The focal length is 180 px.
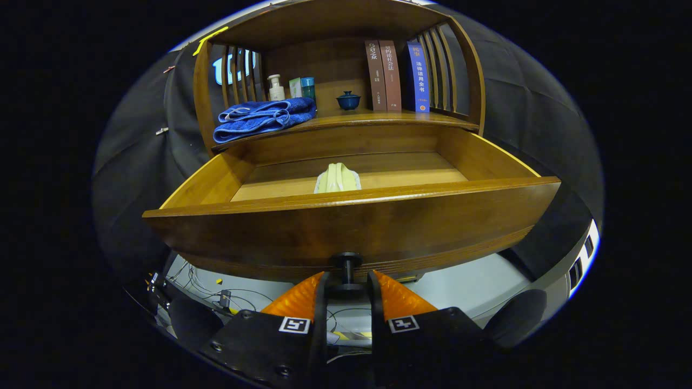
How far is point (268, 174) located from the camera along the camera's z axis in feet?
1.25

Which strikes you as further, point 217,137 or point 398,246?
point 217,137

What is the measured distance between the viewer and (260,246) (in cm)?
11.8

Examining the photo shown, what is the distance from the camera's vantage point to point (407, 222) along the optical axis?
0.350 ft

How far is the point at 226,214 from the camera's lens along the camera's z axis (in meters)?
0.10

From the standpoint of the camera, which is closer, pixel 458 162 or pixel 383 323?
pixel 383 323

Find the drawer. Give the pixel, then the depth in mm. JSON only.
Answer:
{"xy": [351, 227], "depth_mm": 108}

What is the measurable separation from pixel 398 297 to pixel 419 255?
51mm

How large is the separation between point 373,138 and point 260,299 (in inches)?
38.77

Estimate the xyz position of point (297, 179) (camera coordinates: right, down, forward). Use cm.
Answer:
(-10.8, -5.2, 34.8)

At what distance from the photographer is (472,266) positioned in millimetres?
718

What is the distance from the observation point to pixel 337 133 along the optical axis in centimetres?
37.2

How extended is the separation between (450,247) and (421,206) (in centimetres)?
6.6

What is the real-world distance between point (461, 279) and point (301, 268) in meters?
0.89

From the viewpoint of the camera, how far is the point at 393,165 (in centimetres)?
36.4

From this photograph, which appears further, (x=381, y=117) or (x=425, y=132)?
(x=425, y=132)

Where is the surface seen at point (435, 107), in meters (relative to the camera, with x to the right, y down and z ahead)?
(0.241, -0.307, 0.388)

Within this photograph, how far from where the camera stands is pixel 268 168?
0.41 m
